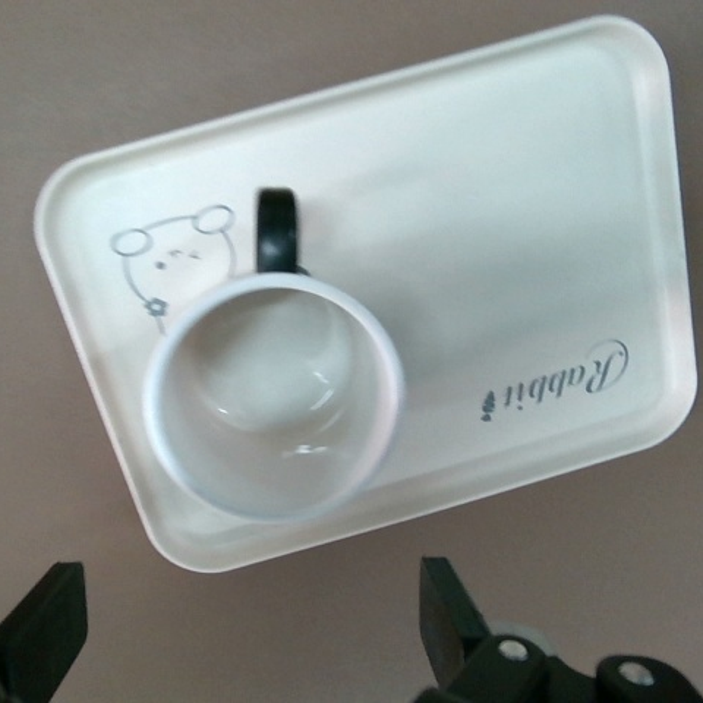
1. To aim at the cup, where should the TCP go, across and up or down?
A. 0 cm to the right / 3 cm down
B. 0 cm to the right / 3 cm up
B
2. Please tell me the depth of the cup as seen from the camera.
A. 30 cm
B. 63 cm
A
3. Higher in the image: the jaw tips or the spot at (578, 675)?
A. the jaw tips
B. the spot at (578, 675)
A
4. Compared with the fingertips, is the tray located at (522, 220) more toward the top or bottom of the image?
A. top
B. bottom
A
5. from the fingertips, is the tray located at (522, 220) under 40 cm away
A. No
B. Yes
B
